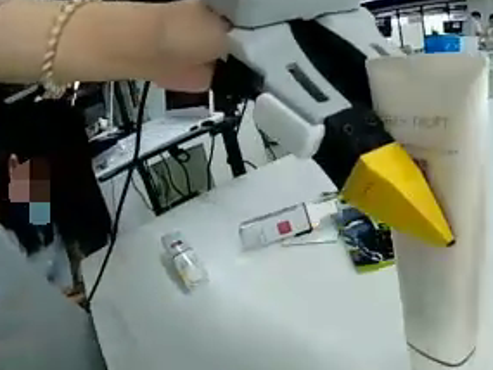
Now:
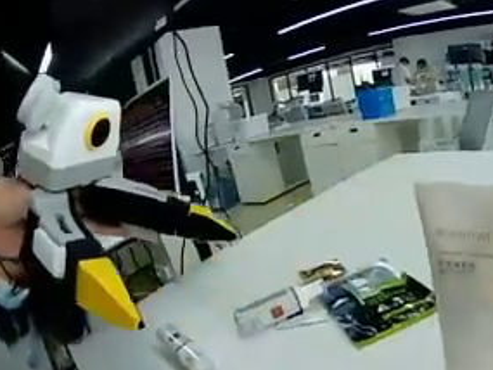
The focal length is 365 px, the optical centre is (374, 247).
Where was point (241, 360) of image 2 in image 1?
[236, 273]
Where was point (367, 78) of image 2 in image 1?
[438, 29]
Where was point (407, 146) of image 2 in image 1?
hidden
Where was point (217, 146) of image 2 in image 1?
hidden
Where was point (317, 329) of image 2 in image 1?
[323, 249]
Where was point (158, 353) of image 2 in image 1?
[160, 261]
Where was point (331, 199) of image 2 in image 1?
hidden
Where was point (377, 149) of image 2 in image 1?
hidden
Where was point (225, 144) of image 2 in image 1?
hidden
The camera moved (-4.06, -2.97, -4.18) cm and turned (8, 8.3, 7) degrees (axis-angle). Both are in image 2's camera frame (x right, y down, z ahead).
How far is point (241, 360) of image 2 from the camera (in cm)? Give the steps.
In image 1: (236, 273)
Lens distortion: too large to triangulate
Depth by eye: about 37.8 cm
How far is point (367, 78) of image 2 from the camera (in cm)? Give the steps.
In image 1: (438, 29)
Lens distortion: too large to triangulate
Depth by eye: about 527.3 cm
